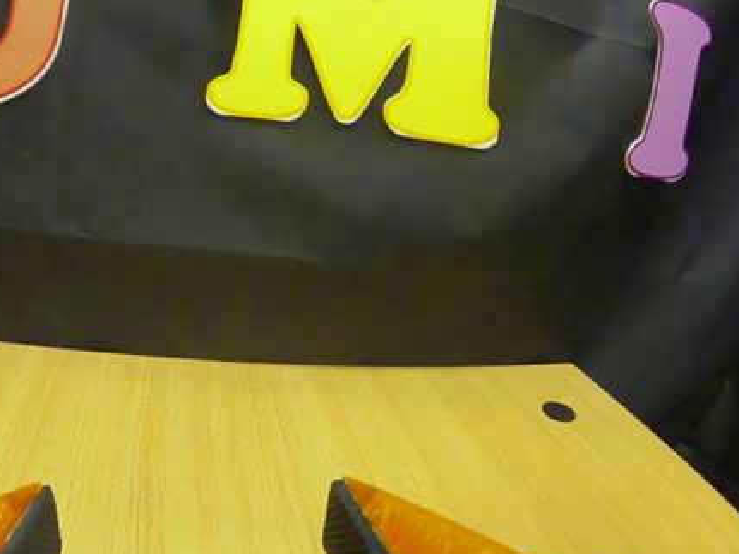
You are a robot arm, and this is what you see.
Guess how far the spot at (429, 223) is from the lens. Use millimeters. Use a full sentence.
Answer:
The spot at (429, 223) is at a depth of 713 mm.
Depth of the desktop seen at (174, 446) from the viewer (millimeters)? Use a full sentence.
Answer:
Looking through the camera, the desktop seen at (174, 446) is about 519 mm away.
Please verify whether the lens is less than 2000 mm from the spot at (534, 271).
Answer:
yes
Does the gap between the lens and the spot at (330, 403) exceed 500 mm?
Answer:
yes
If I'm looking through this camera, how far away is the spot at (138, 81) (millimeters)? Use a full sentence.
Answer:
The range from the camera to the spot at (138, 81) is 548 mm.
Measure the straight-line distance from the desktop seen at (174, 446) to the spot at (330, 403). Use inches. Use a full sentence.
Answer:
The distance from the desktop seen at (174, 446) to the spot at (330, 403) is 8.5 in.
